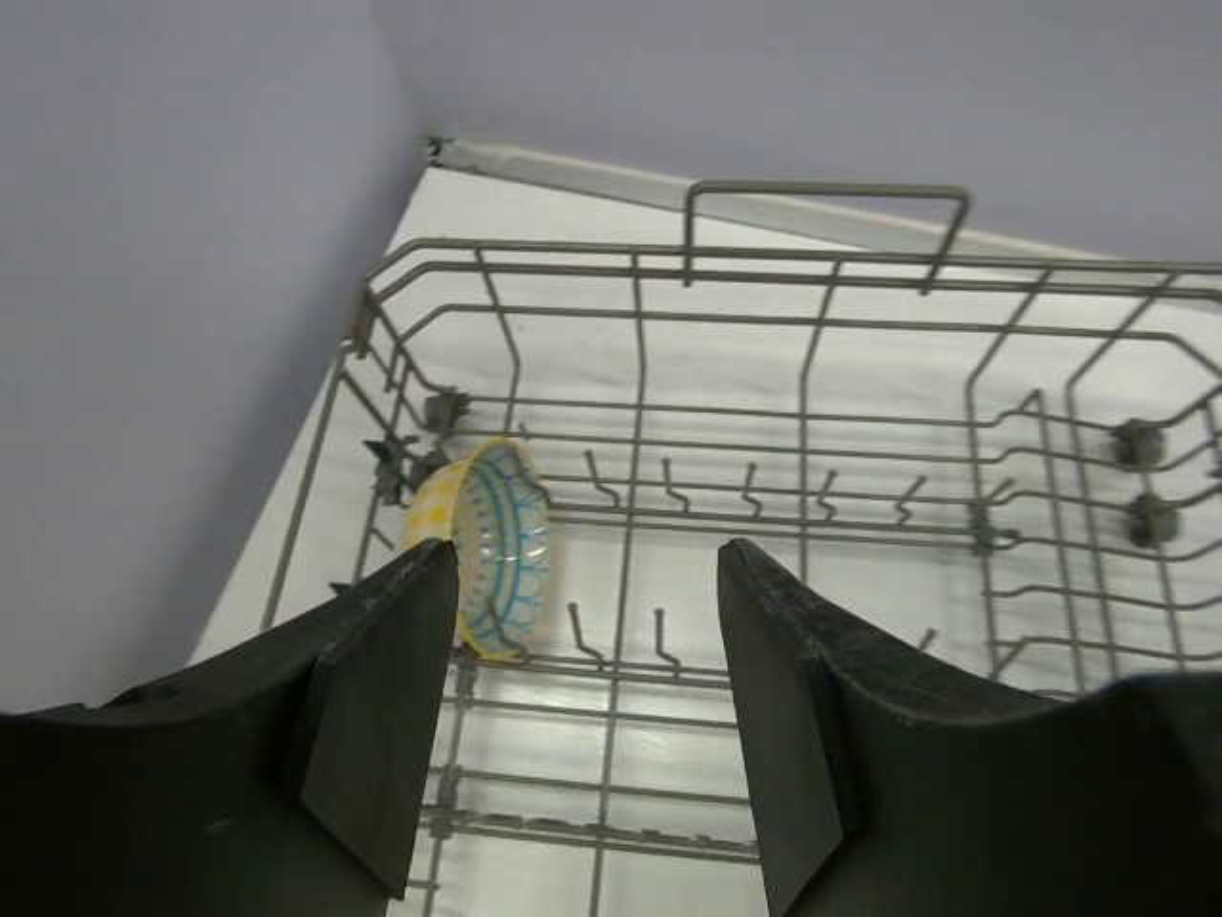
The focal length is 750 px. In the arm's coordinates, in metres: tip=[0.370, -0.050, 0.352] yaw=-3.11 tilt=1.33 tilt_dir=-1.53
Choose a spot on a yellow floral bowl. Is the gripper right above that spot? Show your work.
Yellow floral bowl: at (493, 574)
Spot straight below the gripper: (633, 724)
Gap right in the image: about -0.084 m
Gap up in the image: about 0.087 m
Image right, in the arm's axes = (cos(yaw), sin(yaw)) = (cos(-3.11), sin(-3.11)) = (-1.000, -0.032)
Image up, in the arm's axes = (-sin(yaw), cos(yaw)) = (0.032, -1.000)
Move = gap right * image right + gap up * image up = -0.084 * (-1.000, -0.032) + 0.087 * (0.032, -1.000) = (0.087, -0.084) m
Target = tip + move = (0.370, -0.050) + (0.087, -0.084) = (0.457, -0.134) m
Distance to move = sqrt(0.087^2 + (-0.084)^2) = 0.121 m
Lined up (within 0.02 m)? 0.121 >= 0.02, so no
